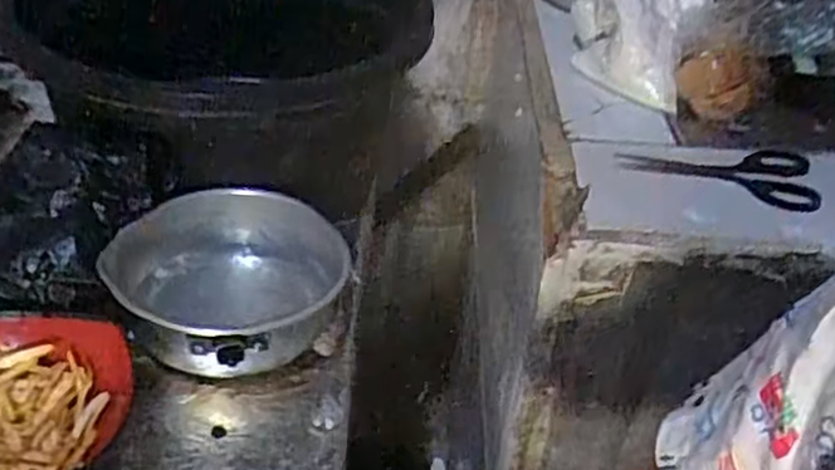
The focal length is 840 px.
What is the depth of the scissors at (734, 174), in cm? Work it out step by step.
Edges: (615, 154), (821, 205)
True span across the view ≈ 16.8 cm
Apparent span = √((821 − 615)² + (205 − 154)²) = 212 px
Distance from the camera = focal length × true span / apparent span = 840 × 16.8 / 212 = 66.6 cm
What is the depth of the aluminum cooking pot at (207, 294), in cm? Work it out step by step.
Edges: (94, 268), (351, 268)
True span across the view ≈ 22.1 cm
Apparent span = 351 − 94 = 257 px
Distance from the camera = focal length × true span / apparent span = 840 × 22.1 / 257 = 72.2 cm
